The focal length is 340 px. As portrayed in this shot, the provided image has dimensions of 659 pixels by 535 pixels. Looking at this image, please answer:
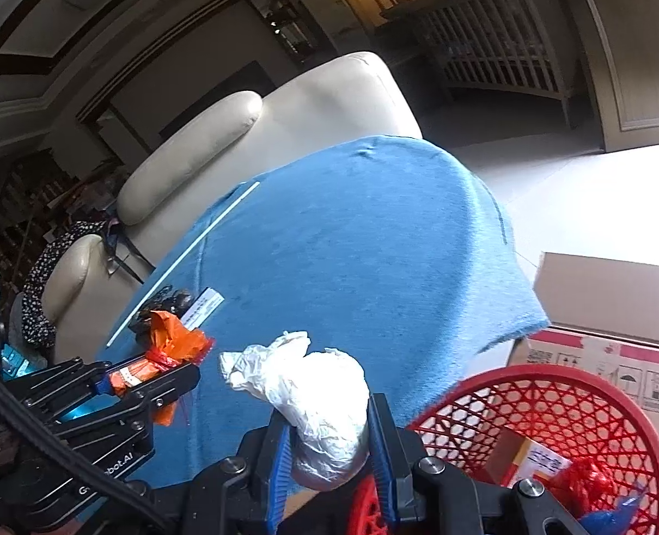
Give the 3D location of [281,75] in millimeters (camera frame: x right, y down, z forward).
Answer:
(-638, -2670, 4050)

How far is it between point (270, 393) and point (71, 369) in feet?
0.566

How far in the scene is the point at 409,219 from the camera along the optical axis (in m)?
0.368

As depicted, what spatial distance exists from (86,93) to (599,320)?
5.159 meters

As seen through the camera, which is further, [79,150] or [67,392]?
[79,150]

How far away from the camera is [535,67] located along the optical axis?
1302 millimetres

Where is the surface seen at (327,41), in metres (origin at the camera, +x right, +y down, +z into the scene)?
(-0.028, -3.032, 3.732)

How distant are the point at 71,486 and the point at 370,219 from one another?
0.390 meters

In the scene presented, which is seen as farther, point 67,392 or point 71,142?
point 71,142

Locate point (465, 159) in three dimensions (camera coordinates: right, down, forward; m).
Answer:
(0.730, -0.606, 1.658)

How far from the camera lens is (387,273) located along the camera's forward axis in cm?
31.9

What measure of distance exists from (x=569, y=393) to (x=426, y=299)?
0.147m

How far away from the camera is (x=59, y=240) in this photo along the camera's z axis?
92.7 centimetres

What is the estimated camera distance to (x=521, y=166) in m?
1.359

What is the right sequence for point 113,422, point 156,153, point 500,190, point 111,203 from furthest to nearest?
point 111,203 → point 500,190 → point 156,153 → point 113,422

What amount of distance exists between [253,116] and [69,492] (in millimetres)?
905

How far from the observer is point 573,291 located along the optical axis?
14.58 inches

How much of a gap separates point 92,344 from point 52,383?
3.598ft

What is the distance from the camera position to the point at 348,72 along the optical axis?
0.818 metres

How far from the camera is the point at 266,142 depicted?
0.869 meters

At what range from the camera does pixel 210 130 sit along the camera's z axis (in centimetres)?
80.6

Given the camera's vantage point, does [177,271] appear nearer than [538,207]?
Yes

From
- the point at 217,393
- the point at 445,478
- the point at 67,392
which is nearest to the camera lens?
the point at 445,478
